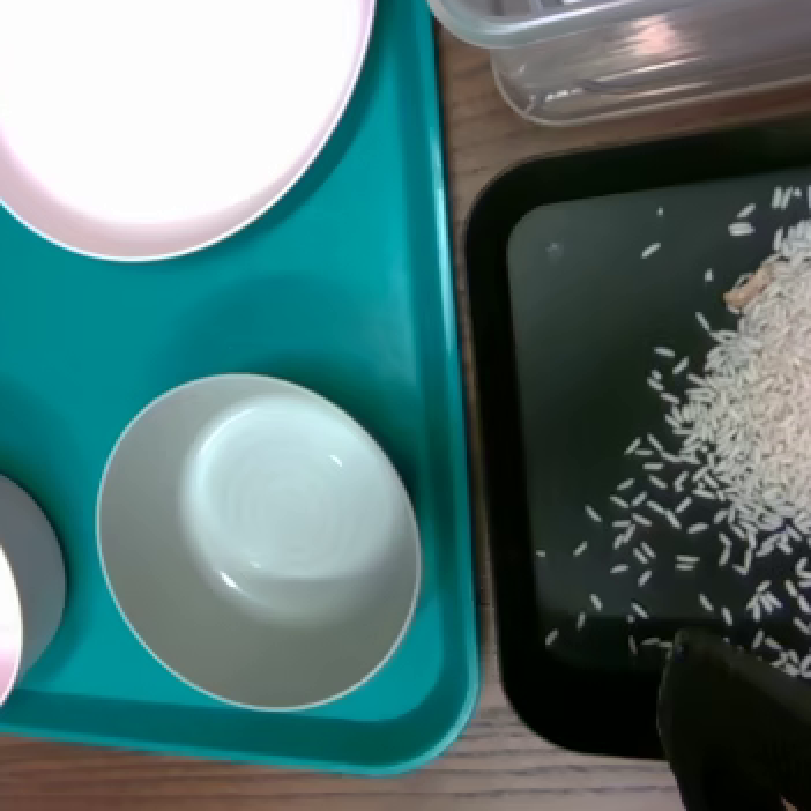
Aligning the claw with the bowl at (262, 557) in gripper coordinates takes 1.6 centimetres left and 11.8 centimetres down.
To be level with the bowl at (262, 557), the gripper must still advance 17.9 centimetres.
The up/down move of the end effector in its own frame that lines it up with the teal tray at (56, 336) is 4.4 centimetres down.
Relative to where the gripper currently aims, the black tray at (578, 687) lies 10.2 centimetres right and 14.0 centimetres down.
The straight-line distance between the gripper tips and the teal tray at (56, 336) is 26.7 centimetres.
